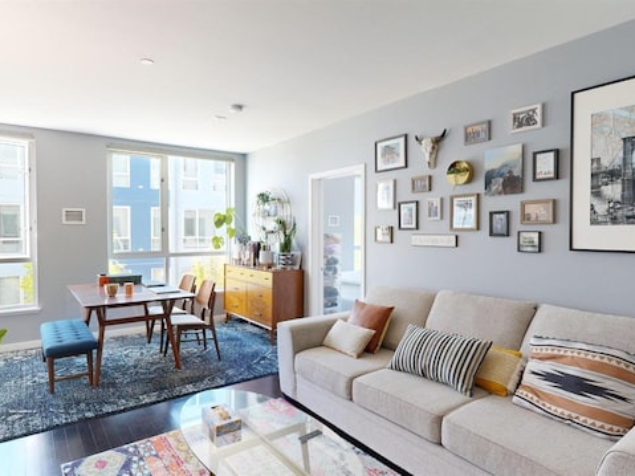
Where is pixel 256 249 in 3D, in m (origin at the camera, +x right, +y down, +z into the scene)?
(-0.81, 0.16, 5.30)

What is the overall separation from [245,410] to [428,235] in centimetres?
201

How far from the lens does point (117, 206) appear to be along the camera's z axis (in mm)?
5153

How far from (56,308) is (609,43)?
5648 mm

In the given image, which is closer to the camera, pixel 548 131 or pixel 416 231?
pixel 548 131

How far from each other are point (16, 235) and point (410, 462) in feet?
15.7

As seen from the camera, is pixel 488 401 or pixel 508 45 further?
pixel 508 45

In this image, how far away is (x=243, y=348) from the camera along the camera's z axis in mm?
4463

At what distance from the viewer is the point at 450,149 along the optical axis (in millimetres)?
3210

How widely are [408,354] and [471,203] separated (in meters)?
1.28

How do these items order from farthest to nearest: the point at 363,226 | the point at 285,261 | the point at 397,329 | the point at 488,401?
the point at 285,261, the point at 363,226, the point at 397,329, the point at 488,401

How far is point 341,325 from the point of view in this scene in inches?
121

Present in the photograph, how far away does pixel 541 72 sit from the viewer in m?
2.65

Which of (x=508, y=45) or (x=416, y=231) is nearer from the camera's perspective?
(x=508, y=45)

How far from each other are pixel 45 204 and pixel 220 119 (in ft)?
7.62

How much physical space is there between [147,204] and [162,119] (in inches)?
61.8

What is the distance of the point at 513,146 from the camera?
279cm

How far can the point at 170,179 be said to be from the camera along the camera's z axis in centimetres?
553

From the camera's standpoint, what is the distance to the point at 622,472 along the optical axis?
4.45 feet

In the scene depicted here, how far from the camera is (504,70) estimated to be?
9.35ft

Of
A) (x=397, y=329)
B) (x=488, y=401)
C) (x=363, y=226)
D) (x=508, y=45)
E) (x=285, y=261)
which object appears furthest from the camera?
(x=285, y=261)

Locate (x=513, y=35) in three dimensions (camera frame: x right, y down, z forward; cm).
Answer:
(118, -122, 243)

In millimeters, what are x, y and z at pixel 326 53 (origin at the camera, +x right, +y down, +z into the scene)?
(61, -1227, 2669)
